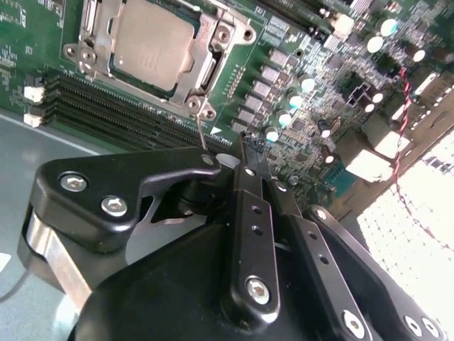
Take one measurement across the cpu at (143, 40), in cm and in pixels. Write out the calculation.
Actual size ≈ 4.2 cm
Edges: (118, 31), (188, 58)
Size in pixels = sqrt((188 - 118)^2 + (58 - 31)^2) = 75 px
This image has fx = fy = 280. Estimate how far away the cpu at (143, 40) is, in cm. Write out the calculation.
Distance from the camera = focal length * actual size / size in pixels = 280 * 4.2 / 75 = 15.7 cm
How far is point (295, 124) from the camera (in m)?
0.192
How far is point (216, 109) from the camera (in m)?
0.190
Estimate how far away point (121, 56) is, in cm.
16.5
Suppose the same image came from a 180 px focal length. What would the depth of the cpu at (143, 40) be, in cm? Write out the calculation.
Distance from the camera = focal length * actual size / size in pixels = 180 * 4.2 / 75 = 10.1 cm
